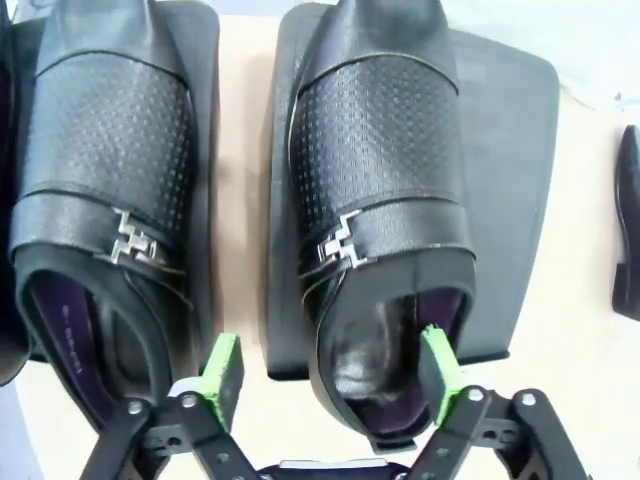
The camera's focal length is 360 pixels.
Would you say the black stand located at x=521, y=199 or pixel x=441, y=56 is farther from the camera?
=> The black stand located at x=521, y=199
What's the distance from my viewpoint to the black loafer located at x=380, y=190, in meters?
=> 0.151 meters
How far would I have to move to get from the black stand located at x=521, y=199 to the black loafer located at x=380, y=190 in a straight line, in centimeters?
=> 15.6 centimeters
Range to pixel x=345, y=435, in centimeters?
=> 32.7 centimeters
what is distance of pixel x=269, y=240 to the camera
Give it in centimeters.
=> 22.3 centimeters
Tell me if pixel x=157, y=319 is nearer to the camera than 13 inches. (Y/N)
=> Y
